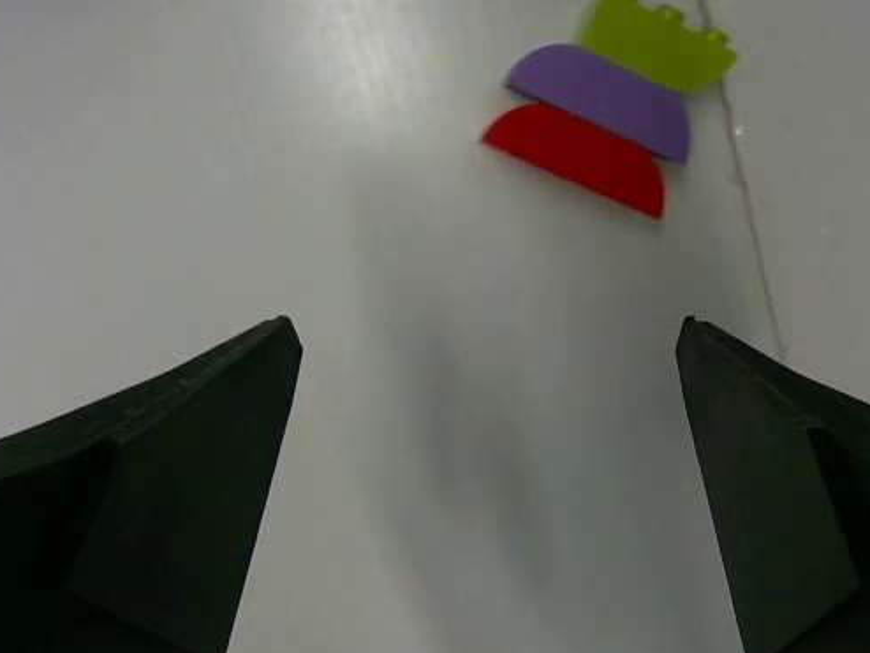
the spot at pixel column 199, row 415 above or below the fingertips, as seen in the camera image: below
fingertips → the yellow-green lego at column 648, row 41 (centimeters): 12
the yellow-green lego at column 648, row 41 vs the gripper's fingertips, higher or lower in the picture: higher
